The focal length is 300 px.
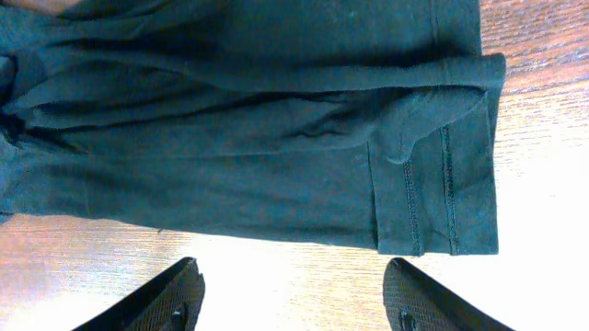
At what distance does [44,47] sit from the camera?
0.916ft

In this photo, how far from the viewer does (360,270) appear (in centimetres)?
19.9

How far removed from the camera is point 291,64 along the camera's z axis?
0.195m

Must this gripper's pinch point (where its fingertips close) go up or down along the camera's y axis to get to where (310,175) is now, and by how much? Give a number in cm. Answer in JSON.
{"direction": "up", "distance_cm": 2.8}

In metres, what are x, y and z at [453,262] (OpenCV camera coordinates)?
(0.096, 0.058, 0.176)

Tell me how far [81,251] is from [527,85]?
1.306 feet

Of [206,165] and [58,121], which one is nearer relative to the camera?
[206,165]

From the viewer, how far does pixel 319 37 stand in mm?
186

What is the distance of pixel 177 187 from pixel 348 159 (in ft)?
0.466

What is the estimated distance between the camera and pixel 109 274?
298mm

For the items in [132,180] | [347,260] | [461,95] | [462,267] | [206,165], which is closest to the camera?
[461,95]

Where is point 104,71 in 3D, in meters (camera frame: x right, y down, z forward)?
(-0.162, -0.081, 0.256)

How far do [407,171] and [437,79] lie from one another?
54 mm

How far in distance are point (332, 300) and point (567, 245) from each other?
5.44 inches

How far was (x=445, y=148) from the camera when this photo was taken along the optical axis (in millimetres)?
168

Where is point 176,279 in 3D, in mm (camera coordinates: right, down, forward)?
(-30, 30, 77)

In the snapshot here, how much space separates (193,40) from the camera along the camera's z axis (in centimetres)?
22.2

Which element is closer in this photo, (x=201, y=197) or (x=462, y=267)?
(x=462, y=267)

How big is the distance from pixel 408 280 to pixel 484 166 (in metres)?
0.117

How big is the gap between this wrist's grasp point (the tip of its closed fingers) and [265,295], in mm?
152

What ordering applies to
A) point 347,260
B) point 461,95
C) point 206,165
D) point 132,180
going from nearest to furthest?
1. point 461,95
2. point 347,260
3. point 206,165
4. point 132,180

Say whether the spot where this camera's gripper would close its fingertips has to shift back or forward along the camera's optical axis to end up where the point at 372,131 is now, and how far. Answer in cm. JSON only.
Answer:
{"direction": "forward", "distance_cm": 8.3}

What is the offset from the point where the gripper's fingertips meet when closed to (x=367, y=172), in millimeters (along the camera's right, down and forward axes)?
(48, -30, 92)

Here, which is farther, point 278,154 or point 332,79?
point 278,154

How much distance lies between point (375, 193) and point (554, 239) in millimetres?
94

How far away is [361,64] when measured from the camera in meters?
0.177

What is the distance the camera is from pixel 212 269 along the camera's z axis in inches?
9.71
